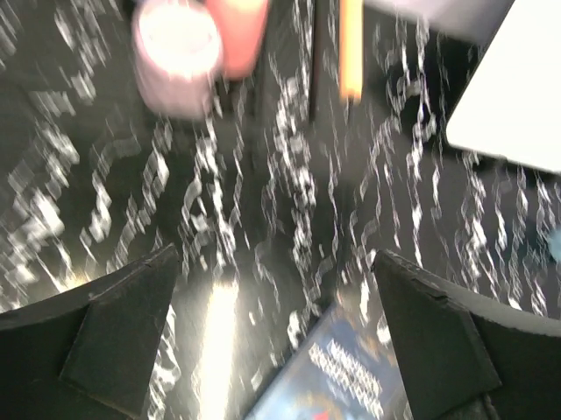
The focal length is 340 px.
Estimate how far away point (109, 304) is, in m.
0.09
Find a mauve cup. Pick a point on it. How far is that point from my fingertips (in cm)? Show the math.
Where the fingertips would meet: at (277, 257), depth ≈ 14.9 cm
Mauve cup: at (176, 37), depth ≈ 32.2 cm
Forward = object depth - fingertip depth = 32.2 - 14.9 = 17.3 cm
Right of the fingertips ≈ -9.8 cm
Down from the fingertips ≈ -18.7 cm
Distance = sqrt(forward^2 + right^2 + down^2) = sqrt(17.3^2 + (-9.8)^2 + (-18.7)^2) = 27.3 cm
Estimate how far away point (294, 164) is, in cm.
46.6
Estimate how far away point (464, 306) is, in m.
0.09
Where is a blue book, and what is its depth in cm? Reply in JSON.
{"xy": [342, 376], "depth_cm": 42.4}
